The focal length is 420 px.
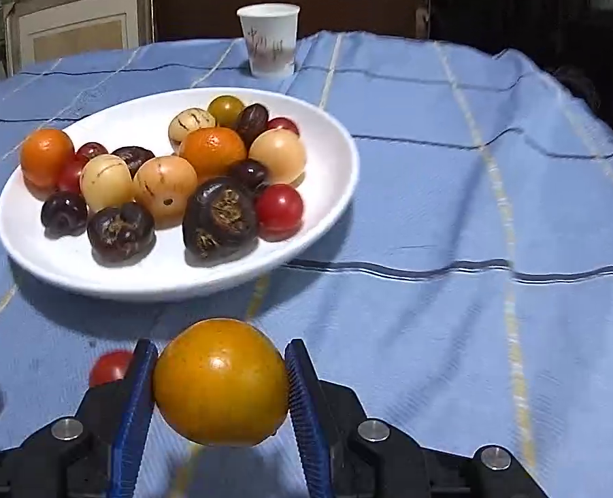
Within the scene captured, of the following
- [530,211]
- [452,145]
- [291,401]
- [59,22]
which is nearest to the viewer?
[291,401]

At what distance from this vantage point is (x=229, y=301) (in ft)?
0.746

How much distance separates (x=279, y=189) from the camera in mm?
245

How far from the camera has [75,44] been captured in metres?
1.160

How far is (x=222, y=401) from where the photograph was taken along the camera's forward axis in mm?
98

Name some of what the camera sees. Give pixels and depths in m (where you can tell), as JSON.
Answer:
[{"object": "paper cup", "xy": [269, 39], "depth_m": 0.435}, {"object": "white plate", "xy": [316, 216]}, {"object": "loose red tomato", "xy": [111, 367], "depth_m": 0.163}, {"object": "orange-yellow tomato", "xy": [220, 388], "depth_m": 0.099}]

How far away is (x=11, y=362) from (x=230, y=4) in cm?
126.2

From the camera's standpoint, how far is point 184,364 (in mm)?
102

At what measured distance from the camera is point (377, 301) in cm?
22.9

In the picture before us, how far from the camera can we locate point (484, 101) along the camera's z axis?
1.451 ft

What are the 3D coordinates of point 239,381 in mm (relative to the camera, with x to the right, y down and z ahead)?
(-16, 33, 101)

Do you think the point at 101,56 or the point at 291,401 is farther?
the point at 101,56

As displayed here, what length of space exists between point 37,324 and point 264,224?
14.9 cm

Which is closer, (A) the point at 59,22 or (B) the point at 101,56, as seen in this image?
(B) the point at 101,56

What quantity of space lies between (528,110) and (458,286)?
0.279m

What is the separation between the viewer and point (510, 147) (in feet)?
1.085

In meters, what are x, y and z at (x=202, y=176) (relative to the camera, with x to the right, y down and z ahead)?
(-0.069, -0.049, 0.271)

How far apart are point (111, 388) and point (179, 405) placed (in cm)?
2.0
